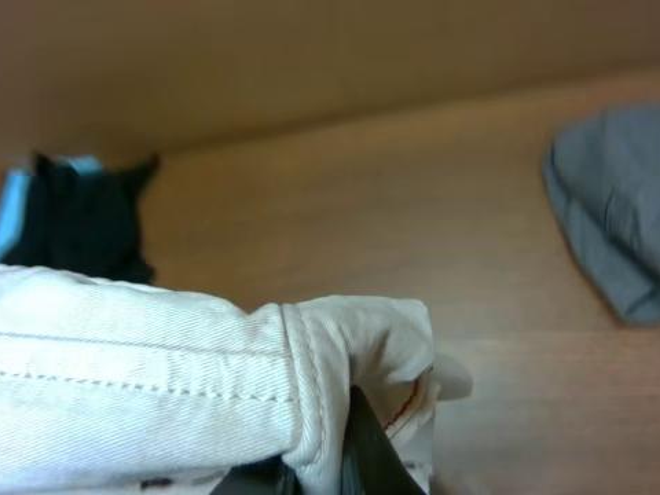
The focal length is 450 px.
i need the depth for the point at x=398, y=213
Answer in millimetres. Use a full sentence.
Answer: From where the picture was taken, the point at x=398, y=213 is about 647 mm away.
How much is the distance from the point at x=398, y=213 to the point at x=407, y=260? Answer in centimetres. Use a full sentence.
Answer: The distance separating the point at x=398, y=213 and the point at x=407, y=260 is roughly 7.5 cm.
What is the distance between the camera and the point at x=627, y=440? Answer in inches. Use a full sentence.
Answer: The point at x=627, y=440 appears at a camera distance of 18.3 in.
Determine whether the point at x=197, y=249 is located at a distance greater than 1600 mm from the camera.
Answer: No
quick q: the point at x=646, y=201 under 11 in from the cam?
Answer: No
